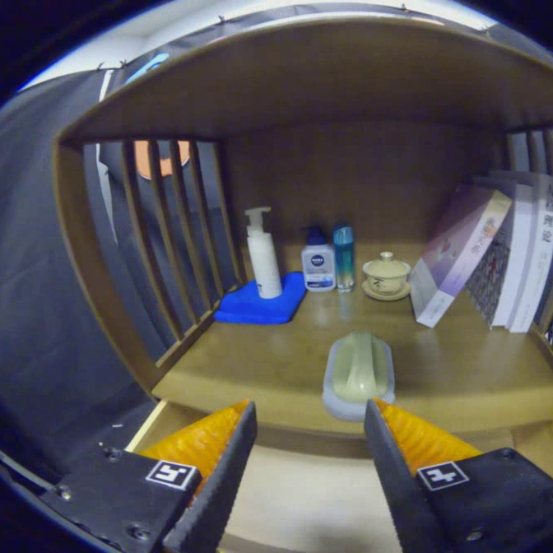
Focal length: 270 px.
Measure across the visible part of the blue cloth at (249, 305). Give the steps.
Real size ≈ 16.3 cm
Opposite edges: (215, 313), (304, 294)
Apparent size = √((304 - 215)² + (313 - 294)²) = 91 px
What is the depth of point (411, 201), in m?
0.408
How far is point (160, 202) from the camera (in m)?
0.299
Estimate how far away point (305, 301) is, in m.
0.476
